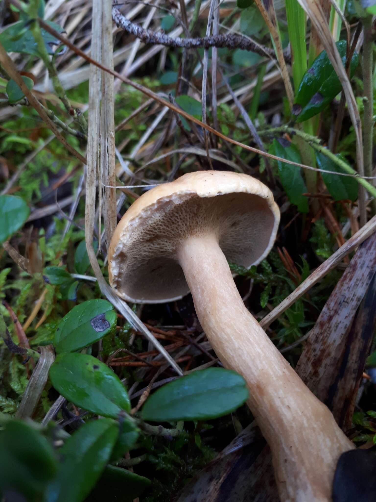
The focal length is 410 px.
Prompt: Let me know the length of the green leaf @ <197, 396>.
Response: roughly 2.2 cm

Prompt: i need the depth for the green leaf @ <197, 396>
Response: roughly 8.5 cm

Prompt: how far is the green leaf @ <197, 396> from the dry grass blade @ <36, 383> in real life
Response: roughly 5.2 cm

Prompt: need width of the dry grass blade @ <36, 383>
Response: roughly 0.5 cm

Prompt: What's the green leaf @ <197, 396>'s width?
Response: roughly 1.0 cm

